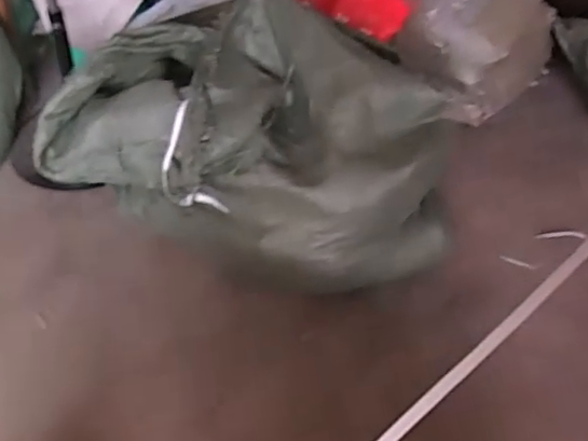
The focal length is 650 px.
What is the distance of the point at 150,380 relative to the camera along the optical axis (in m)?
1.164

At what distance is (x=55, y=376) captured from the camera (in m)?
1.151

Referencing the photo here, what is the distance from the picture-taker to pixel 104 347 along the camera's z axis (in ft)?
3.943

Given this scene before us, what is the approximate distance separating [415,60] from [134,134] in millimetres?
840

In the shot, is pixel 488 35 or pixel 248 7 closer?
pixel 248 7

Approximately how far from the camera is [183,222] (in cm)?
122.7

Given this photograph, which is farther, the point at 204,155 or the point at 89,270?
the point at 89,270

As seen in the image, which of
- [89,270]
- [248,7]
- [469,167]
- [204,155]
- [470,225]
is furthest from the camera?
[469,167]

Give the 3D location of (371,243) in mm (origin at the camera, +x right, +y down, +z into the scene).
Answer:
(132, 38, 1123)

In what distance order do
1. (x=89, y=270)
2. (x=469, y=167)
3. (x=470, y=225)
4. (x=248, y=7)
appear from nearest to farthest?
1. (x=248, y=7)
2. (x=89, y=270)
3. (x=470, y=225)
4. (x=469, y=167)

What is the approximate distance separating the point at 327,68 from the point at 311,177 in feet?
0.634

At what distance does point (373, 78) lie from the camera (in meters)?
1.106

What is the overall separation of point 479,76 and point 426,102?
606 mm

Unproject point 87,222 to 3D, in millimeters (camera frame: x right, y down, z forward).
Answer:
(-434, 4, 1360)

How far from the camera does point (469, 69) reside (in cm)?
162.9

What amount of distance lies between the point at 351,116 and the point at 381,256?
254mm

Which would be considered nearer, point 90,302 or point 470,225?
point 90,302

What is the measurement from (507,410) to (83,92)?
2.971 feet

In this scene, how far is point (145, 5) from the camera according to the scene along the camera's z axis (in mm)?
1607

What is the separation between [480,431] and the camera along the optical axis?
1055 millimetres

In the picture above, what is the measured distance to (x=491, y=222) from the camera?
1469 millimetres

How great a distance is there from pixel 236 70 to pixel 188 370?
53.5cm

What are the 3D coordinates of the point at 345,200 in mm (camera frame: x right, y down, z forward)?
(85, -34, 1082)
